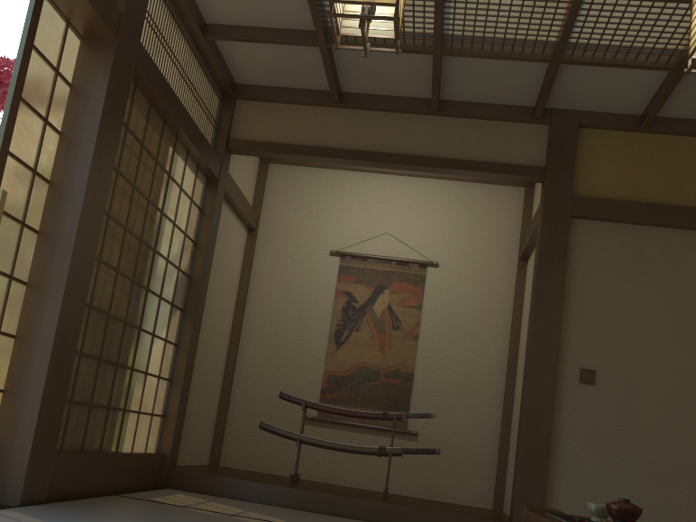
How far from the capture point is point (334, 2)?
263cm

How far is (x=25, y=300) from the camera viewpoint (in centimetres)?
360

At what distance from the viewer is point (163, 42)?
15.5 feet

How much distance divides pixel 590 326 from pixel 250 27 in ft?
9.82

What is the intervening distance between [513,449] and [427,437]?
764 millimetres

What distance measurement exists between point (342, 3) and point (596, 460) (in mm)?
3747

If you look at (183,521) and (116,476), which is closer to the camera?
(183,521)

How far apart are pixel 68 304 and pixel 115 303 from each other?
0.79 metres

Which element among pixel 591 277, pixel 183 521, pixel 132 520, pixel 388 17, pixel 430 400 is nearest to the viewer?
pixel 388 17

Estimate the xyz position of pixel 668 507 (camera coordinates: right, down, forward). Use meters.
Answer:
(2.03, 1.56, 5.14)

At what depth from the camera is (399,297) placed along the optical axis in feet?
22.9

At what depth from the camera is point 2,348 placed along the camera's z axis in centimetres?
349

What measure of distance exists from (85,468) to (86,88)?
196cm

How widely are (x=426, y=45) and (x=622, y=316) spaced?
2219 mm

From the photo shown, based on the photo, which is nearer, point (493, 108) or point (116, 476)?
point (116, 476)

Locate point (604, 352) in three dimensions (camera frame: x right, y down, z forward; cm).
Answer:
(170, 61, 540)

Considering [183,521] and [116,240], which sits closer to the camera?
[183,521]

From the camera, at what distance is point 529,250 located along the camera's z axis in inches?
259

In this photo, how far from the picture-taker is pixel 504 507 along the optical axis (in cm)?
637

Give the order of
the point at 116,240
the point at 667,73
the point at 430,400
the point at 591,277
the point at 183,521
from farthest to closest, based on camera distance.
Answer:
the point at 430,400 → the point at 591,277 → the point at 667,73 → the point at 116,240 → the point at 183,521

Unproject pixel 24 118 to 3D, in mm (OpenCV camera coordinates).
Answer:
(-1430, -631, 3488)

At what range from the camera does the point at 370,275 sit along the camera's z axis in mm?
7043

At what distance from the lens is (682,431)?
5.25 meters
